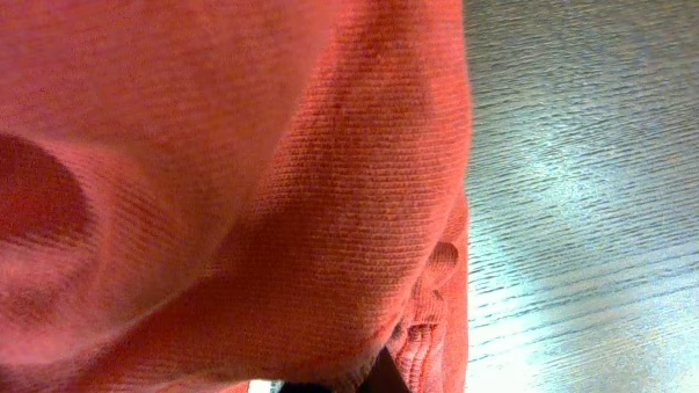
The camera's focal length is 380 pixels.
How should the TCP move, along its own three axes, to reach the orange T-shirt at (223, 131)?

left by 2.8 cm / up by 4.8 cm / forward by 1.5 cm

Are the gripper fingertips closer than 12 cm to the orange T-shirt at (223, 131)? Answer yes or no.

yes

